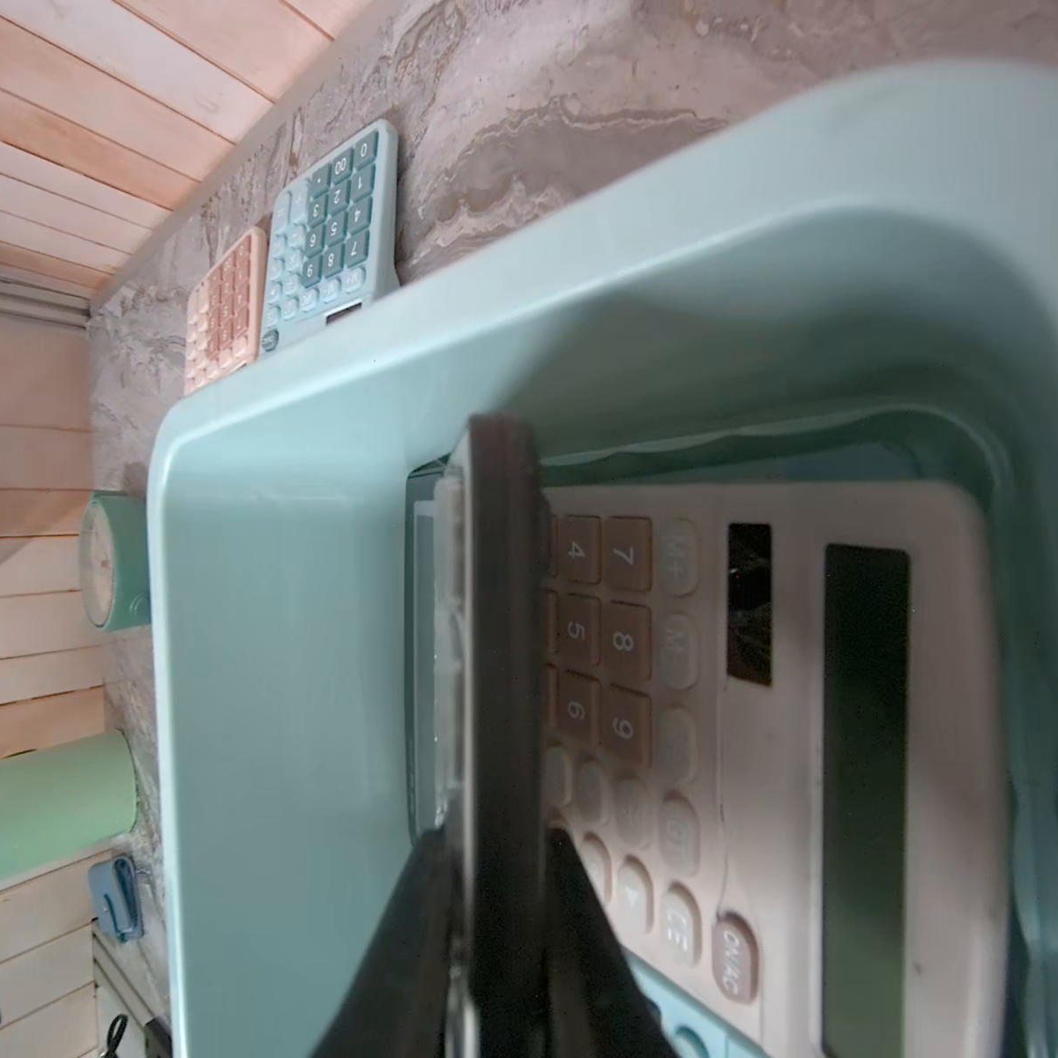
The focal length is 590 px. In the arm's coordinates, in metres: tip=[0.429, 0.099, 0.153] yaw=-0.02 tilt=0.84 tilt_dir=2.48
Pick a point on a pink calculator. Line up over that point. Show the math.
Pink calculator: at (741, 686)
Going straight down, the gripper lands at: (687, 740)
Gap right in the image ≈ 0.014 m
Gap up in the image ≈ 0.015 m
Image right, in the arm's axes = (cos(yaw), sin(yaw)) = (cos(-0.02), sin(-0.02)) = (1.000, -0.020)
Image up, in the arm's axes = (-sin(yaw), cos(yaw)) = (0.020, 1.000)
Move = gap right × image right + gap up × image up = 0.014 × (1.000, -0.020) + 0.015 × (0.020, 1.000) = (0.014, 0.015) m
Target = tip + move = (0.429, 0.099) + (0.014, 0.015) = (0.443, 0.114) m
Distance to move = √(0.014² + 0.015²) = 0.021 m
Lined up before moving (within 0.02 m)? 0.021 ≥ 0.02, so no
